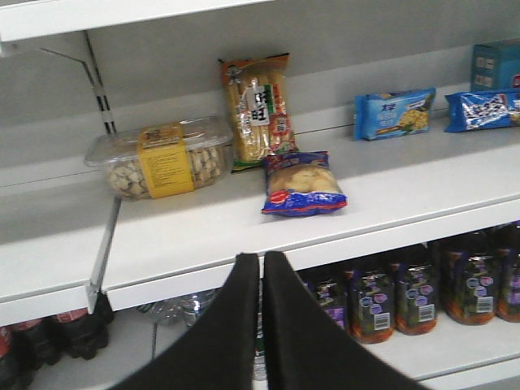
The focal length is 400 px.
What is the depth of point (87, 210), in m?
0.688
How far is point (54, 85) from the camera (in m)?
0.713
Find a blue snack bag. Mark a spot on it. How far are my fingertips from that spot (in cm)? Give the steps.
Where the fingertips would meet: at (260, 282), depth ~ 12.0 cm
Blue snack bag: at (392, 114), depth ~ 76.7 cm
Forward = object depth - fingertip depth = 76.7 - 12.0 = 64.7 cm
Right of the fingertips ~ 25.2 cm
Down from the fingertips ~ -16.1 cm
Distance = sqrt(forward**2 + right**2 + down**2) = sqrt(64.7**2 + 25.2**2 + (-16.1)**2) = 71.3 cm
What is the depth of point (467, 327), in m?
0.722
